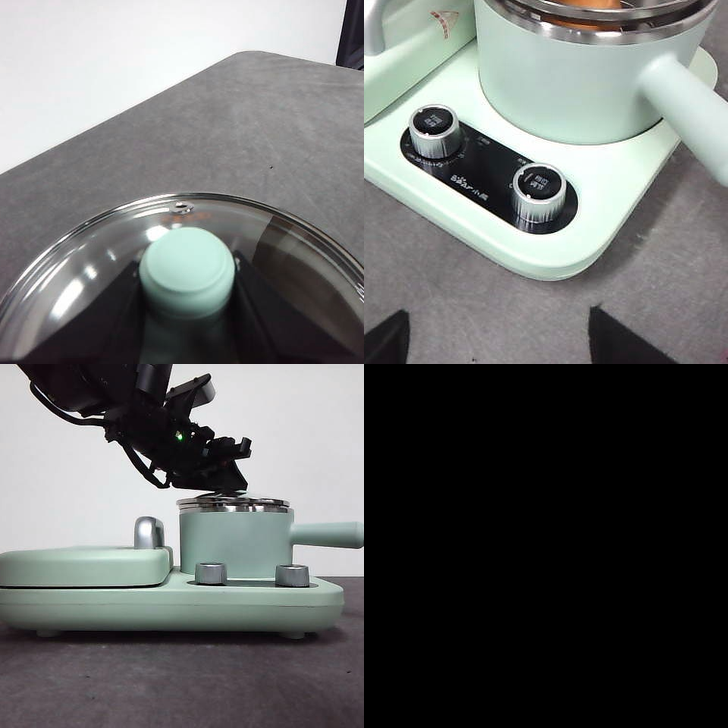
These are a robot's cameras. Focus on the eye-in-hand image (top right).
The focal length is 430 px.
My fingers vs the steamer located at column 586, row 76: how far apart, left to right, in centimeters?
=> My estimate is 5.2 cm right.
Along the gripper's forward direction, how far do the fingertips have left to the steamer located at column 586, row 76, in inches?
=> I'd say 6.5 in.
